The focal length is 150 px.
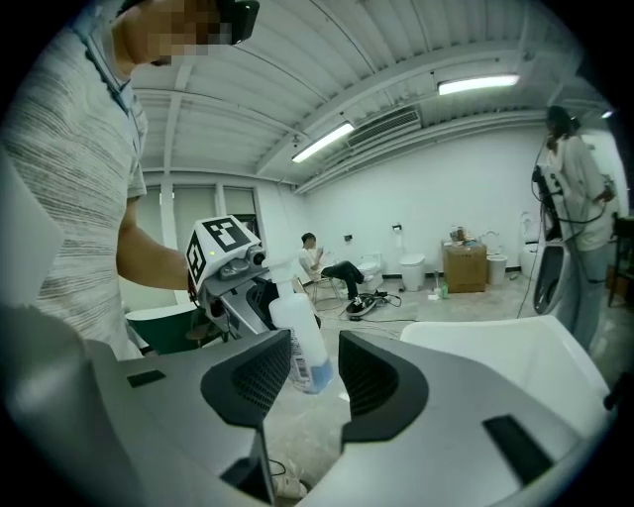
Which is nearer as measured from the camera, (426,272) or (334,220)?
(426,272)

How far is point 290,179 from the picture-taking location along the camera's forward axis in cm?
350.2

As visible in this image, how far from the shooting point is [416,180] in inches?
88.93

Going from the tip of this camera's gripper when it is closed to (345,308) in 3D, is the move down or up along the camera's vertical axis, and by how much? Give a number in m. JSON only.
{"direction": "down", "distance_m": 0.693}

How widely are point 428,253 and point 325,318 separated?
7.286ft

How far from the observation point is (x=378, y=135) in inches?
77.48

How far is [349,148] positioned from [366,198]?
3.618 ft

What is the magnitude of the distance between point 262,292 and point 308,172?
13.032 feet

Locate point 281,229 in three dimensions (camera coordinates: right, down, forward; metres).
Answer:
(-0.723, -0.684, 3.454)

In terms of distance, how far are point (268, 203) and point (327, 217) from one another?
4.842 ft

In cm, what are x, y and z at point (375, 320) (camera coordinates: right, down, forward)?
(75.6, 74.1, 162.6)

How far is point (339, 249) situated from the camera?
3681mm

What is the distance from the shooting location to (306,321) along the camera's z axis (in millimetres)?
153

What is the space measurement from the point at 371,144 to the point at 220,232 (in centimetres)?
309.1

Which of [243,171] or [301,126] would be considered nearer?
[301,126]

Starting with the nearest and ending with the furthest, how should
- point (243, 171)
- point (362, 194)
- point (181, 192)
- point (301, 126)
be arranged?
point (301, 126) < point (181, 192) < point (243, 171) < point (362, 194)

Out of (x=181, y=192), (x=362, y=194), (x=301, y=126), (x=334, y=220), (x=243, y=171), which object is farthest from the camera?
(x=334, y=220)

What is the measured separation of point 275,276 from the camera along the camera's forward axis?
0.163m

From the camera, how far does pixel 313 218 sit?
4.021 metres

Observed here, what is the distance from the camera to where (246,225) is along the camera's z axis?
3059 mm

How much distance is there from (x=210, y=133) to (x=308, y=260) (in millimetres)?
2430

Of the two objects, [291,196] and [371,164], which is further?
[291,196]

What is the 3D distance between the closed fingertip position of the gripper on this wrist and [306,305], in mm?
54

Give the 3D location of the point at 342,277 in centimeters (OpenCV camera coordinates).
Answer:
(46.3, 30.6, 228.2)

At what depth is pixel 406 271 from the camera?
2.139 m

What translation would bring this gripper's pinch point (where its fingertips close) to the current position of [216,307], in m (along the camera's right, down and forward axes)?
(-0.117, 0.011, 0.062)

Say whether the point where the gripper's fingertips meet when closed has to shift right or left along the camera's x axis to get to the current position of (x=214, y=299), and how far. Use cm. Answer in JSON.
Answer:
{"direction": "left", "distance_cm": 11.3}
